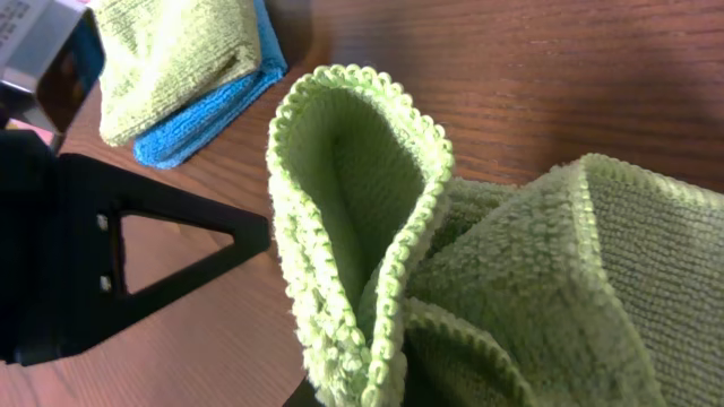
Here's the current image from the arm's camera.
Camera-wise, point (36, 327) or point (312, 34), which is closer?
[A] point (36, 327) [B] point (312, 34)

[A] point (36, 327)

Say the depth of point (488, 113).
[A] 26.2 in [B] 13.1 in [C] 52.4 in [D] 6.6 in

[D] 6.6 in

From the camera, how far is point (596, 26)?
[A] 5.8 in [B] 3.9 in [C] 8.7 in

[A] 5.8 in

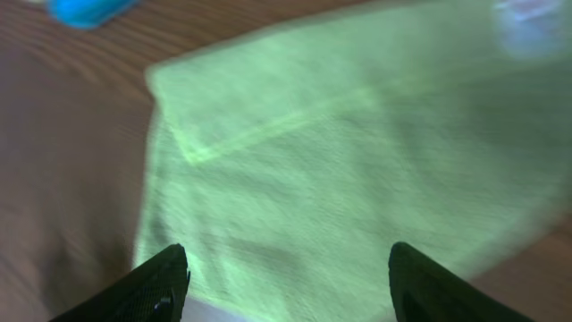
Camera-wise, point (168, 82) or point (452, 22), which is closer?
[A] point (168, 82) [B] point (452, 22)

[B] point (452, 22)

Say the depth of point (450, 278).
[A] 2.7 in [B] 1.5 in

[A] 2.7 in

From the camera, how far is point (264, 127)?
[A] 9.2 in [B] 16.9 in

[A] 9.2 in

